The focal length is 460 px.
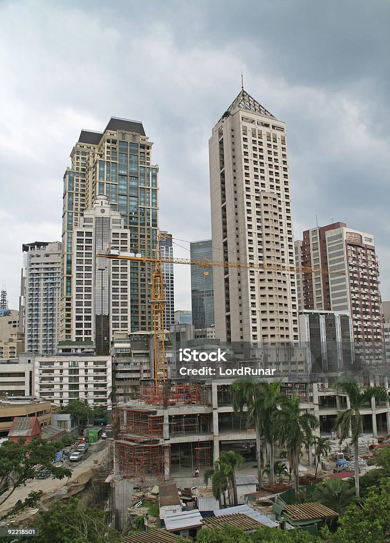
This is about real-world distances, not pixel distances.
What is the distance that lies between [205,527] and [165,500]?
1331 cm

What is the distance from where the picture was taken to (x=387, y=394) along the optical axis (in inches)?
1577

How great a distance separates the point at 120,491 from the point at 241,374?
71.7 feet

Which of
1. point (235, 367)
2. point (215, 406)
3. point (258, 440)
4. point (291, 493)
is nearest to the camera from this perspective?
point (291, 493)

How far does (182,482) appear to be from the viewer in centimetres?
4725

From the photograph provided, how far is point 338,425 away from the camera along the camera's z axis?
3422 centimetres

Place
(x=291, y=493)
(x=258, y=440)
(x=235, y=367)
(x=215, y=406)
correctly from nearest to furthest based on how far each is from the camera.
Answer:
(x=291, y=493) < (x=258, y=440) < (x=215, y=406) < (x=235, y=367)

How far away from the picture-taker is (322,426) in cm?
6925

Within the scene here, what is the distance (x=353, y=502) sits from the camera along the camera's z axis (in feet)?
104

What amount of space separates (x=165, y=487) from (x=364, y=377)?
4505 centimetres

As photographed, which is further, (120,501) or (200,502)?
(120,501)

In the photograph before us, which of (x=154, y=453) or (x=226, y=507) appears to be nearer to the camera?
(x=226, y=507)

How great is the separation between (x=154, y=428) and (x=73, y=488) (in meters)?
13.0

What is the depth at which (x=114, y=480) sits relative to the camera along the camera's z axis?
4800 cm

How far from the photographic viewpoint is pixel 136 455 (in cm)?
4919

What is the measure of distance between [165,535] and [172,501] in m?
10.2

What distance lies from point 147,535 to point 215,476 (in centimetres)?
854

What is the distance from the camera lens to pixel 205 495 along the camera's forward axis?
3994 centimetres

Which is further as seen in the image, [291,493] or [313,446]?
[313,446]

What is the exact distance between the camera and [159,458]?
4934 cm

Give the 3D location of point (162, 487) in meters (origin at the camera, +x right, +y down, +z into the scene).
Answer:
(-3.02, 19.82, 42.47)

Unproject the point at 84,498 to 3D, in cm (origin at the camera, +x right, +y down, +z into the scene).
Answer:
(-1273, 2611, 5319)

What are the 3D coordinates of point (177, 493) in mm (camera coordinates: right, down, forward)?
(-1503, 19102, 39750)
